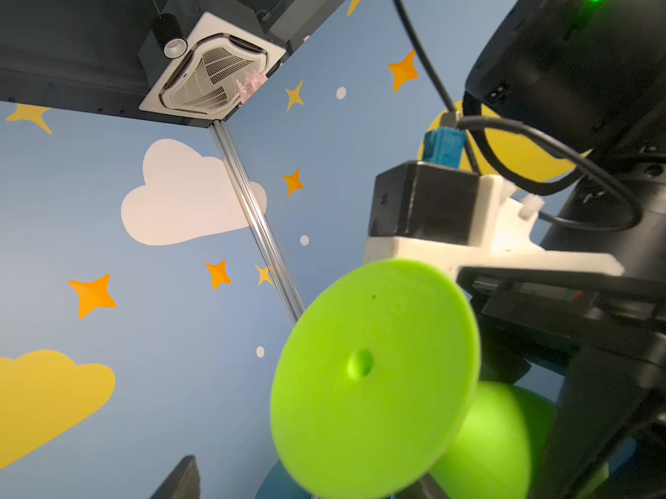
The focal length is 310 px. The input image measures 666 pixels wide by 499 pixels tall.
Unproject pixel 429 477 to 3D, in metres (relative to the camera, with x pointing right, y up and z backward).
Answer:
(0.024, -0.054, -0.076)

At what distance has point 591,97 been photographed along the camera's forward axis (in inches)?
6.48

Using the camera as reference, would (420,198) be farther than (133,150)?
No

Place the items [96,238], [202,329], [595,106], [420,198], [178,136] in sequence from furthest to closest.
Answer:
[178,136] > [202,329] > [96,238] > [595,106] > [420,198]

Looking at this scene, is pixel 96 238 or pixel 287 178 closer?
pixel 96 238

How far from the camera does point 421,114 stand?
0.63 m

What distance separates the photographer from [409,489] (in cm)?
7.5

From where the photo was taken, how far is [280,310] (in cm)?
78.7

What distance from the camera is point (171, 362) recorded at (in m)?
0.50

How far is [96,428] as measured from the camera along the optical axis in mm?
377

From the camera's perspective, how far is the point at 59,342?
378 mm

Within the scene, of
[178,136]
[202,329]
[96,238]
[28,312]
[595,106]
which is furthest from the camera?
[178,136]

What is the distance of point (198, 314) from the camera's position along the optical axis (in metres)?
0.58

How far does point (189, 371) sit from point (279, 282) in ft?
1.08

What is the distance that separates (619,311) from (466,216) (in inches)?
2.35

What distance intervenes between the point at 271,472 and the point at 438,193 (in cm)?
68.2

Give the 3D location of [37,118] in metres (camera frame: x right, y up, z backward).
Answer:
(-0.459, 0.190, -0.456)

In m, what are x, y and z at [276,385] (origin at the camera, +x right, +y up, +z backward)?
(-0.019, -0.043, -0.099)

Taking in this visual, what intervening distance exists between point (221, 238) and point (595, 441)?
2.243ft

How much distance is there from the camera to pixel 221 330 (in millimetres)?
610

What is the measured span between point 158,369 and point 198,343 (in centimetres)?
9.0

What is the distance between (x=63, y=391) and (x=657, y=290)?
0.55 metres

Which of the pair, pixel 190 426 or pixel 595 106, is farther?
pixel 190 426
